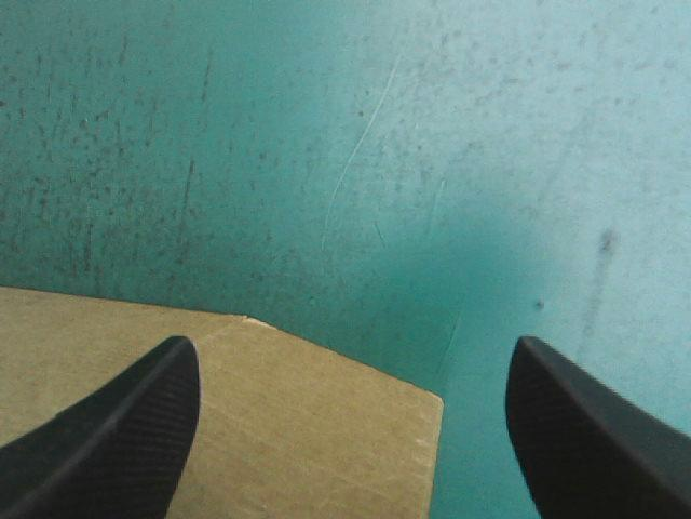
To aim the arm at the teal-green cover located at (356, 162), jog it 0 cm to the right and 2 cm up.
The axial distance from the jaws to the teal-green cover located at (356, 162) is 14 cm.
